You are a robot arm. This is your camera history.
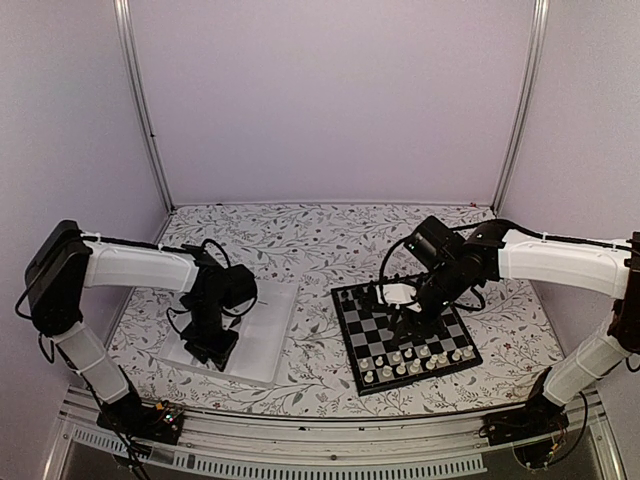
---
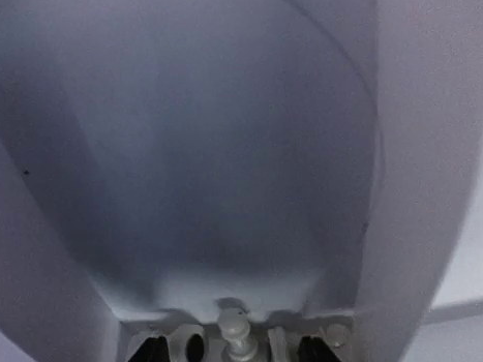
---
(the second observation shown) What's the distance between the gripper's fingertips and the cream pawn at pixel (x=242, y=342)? about 0.5 cm
